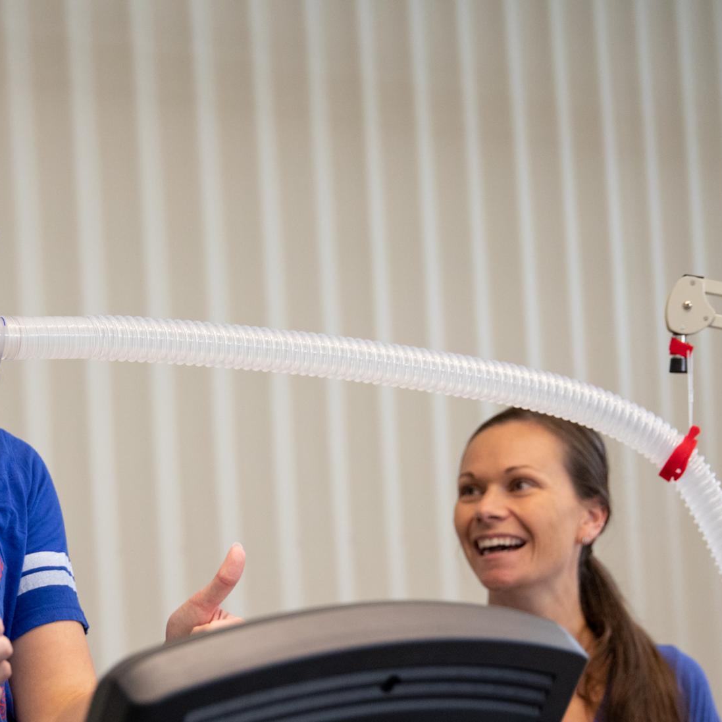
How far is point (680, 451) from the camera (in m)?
1.57
